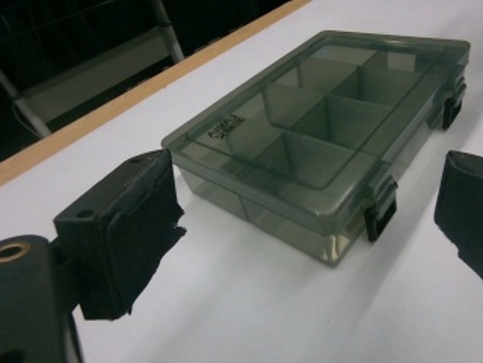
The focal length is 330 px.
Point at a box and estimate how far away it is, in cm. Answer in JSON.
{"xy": [295, 155], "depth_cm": 19.4}
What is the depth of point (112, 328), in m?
0.173
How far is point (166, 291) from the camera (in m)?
0.186
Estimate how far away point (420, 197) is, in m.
0.204
